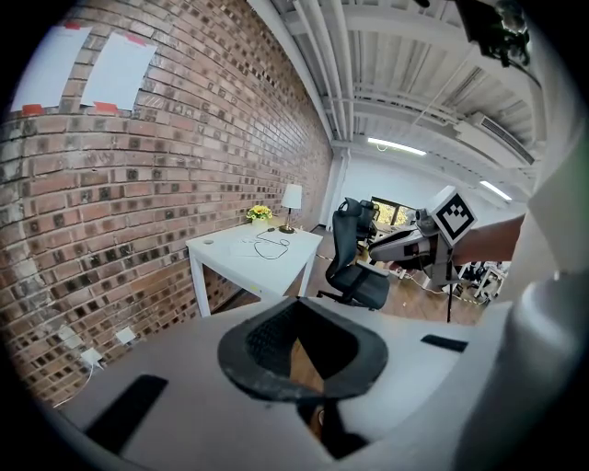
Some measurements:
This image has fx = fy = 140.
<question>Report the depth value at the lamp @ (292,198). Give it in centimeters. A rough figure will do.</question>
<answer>102 cm</answer>
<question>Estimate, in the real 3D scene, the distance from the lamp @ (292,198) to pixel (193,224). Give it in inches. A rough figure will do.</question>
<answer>27 in</answer>
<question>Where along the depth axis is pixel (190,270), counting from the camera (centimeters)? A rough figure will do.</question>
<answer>72 cm</answer>
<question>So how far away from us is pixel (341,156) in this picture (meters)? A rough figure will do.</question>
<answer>3.75 m</answer>
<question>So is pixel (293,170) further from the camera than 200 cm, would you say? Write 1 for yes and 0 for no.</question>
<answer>0</answer>
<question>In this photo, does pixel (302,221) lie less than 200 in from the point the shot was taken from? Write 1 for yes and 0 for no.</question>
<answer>1</answer>
